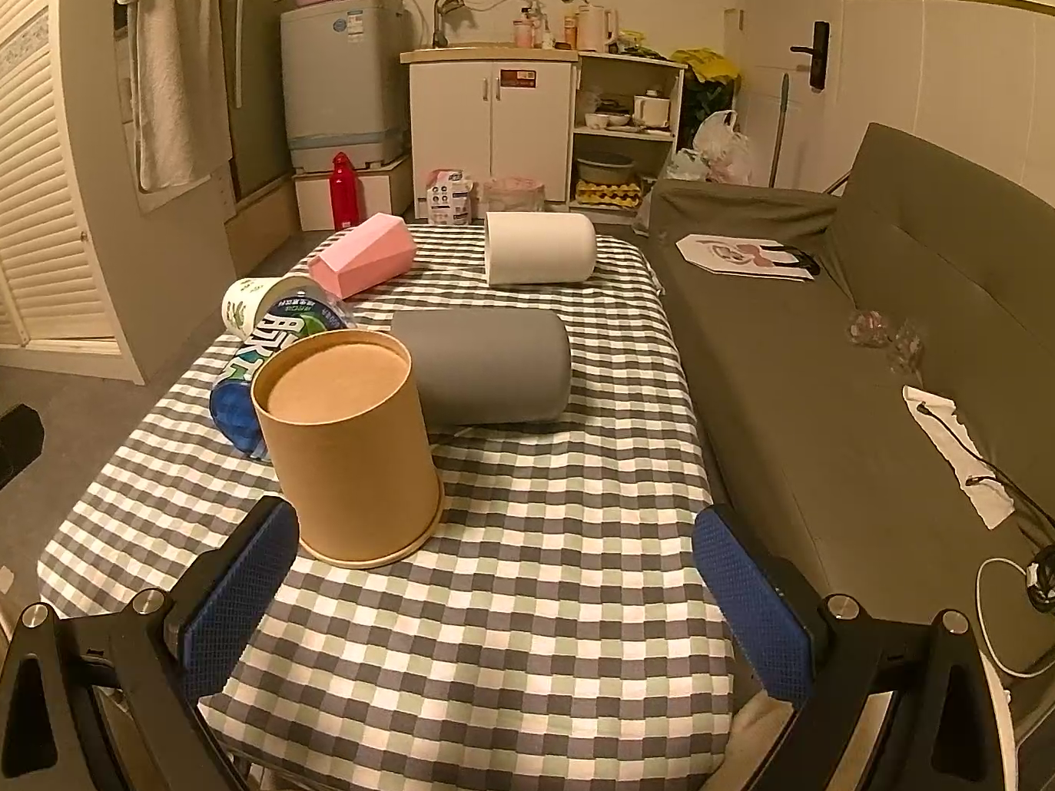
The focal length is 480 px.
**Question:** To slide the printed paper cup seen at (250,305) toward the centre of the photo, which side of it should I push, left or right?
**Answer:** left

**Question:** Suppose you trimmed away the left half of the picture. Would most of the pink cup seen at (362,265) remain?
**Answer:** no

**Question:** From the point of view of a person staring straight into this camera, is the brown paper cup seen at (349,445) toward their right or left?
**Answer:** right

**Question:** If we want the pink cup seen at (362,265) and the white cup seen at (539,247) less likely to touch, which way should the pink cup seen at (362,265) be nudged sideways in the picture, left or right?
**Answer:** left

**Question:** Would pushing the white cup seen at (539,247) to the left, as seen from the camera, move it toward the printed paper cup seen at (250,305)?
**Answer:** yes

**Question:** Sliding a ruler held flat across the picture from its top edge downward, which of the printed paper cup seen at (250,305) or the brown paper cup seen at (349,445) does the ruler reach first?
**Answer:** the printed paper cup

